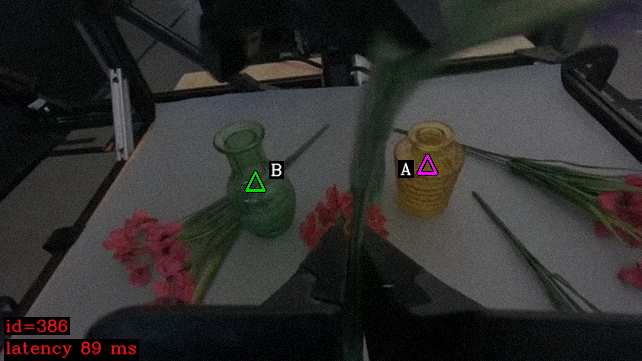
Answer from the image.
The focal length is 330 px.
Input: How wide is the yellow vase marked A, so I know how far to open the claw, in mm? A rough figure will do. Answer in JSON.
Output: {"estimate_mm": 68}
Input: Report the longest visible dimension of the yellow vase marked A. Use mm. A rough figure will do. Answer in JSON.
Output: {"estimate_mm": 110}
